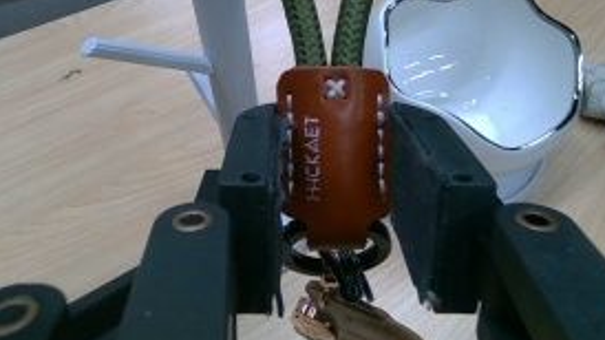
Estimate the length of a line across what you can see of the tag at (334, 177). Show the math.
True size ~ 3.6 cm
Edges: (334, 67), (334, 248)
Size in pixels = 248 - 67 = 181 px
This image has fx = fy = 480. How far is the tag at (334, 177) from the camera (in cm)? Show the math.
Distance = focal length * true size / size in pixels = 480 * 3.6 / 181 = 9.5 cm
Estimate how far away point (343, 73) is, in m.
0.095
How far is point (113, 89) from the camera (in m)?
0.399
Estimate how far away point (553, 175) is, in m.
0.324
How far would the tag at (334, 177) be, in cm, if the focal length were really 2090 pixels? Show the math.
Distance = focal length * true size / size in pixels = 2090 * 3.6 / 181 = 41.6 cm
